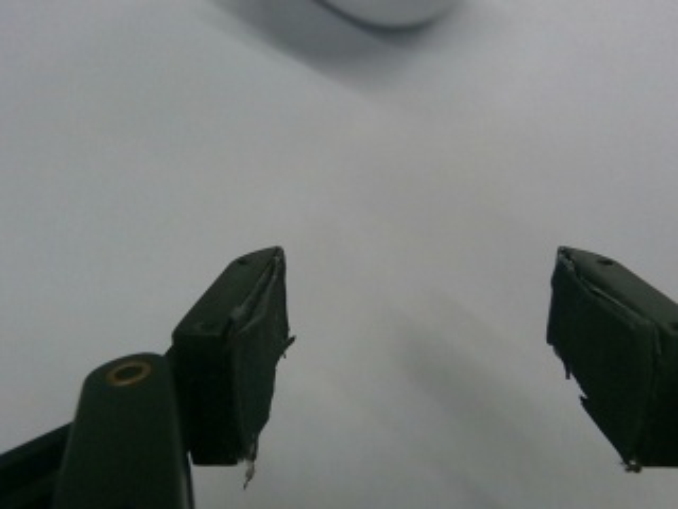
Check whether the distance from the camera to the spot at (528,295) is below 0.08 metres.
No.
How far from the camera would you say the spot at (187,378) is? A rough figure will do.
0.07 metres or so.
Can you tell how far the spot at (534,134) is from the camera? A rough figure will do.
Looks like 0.19 metres.
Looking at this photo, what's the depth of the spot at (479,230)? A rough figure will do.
It's roughly 0.17 metres from the lens.
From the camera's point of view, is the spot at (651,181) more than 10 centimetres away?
Yes.
